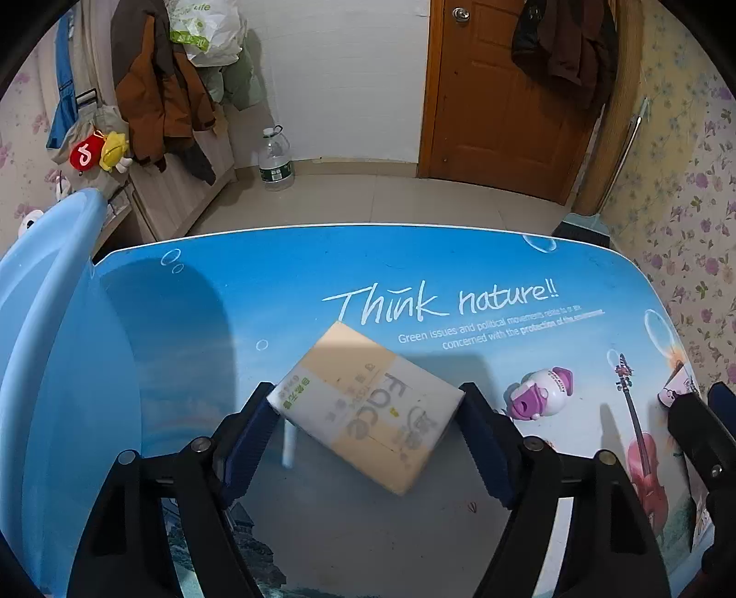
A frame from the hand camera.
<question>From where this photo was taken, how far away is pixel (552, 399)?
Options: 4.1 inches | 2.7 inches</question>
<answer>4.1 inches</answer>
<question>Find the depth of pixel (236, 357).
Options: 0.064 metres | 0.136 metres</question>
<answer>0.136 metres</answer>
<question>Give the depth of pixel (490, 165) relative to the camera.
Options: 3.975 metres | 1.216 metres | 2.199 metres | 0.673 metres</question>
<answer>1.216 metres</answer>
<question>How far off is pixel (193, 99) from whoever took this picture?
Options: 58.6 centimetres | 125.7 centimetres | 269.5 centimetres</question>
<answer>58.6 centimetres</answer>
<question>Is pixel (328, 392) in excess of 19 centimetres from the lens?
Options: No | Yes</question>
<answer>No</answer>
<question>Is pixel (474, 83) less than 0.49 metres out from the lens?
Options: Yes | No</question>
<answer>No</answer>
